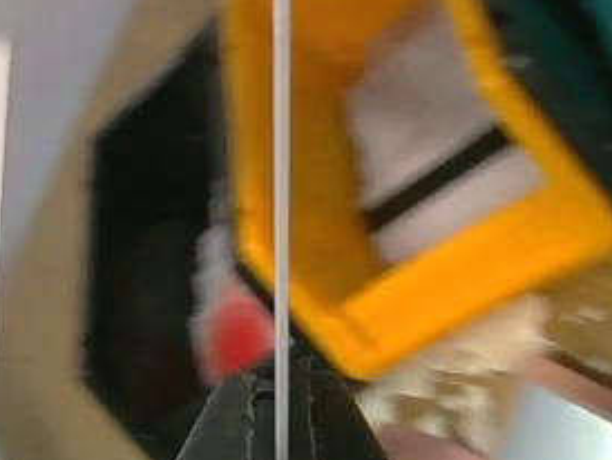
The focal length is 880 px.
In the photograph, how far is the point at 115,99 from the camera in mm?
658

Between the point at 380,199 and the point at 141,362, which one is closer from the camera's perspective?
the point at 380,199

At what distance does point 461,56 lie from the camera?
1.174 ft

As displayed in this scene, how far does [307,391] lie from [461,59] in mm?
291

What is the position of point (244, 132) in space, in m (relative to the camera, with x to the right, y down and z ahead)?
(-0.025, -0.040, 0.353)

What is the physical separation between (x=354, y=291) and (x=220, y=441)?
26.6 centimetres

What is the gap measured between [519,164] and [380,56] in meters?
0.102

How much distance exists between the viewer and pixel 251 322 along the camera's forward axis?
41.7 centimetres

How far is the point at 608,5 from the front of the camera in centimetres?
31.3

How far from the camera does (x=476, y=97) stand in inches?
13.57

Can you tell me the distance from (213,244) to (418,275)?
179 millimetres

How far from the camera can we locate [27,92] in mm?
718

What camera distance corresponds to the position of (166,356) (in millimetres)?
424

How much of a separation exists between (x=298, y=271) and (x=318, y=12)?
0.137 meters

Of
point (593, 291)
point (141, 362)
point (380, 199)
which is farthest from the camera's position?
point (141, 362)

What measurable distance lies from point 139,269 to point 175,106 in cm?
8.6

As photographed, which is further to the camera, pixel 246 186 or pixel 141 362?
pixel 141 362

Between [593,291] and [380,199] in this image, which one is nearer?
[593,291]

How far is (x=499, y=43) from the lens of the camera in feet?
0.857

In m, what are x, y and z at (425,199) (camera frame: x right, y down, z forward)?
(0.047, -0.013, 0.352)

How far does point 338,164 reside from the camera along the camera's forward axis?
1.248ft

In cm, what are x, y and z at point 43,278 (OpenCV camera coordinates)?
(-19.6, 3.5, 65.6)

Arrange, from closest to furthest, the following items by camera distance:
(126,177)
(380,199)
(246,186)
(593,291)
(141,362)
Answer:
1. (593,291)
2. (246,186)
3. (380,199)
4. (141,362)
5. (126,177)
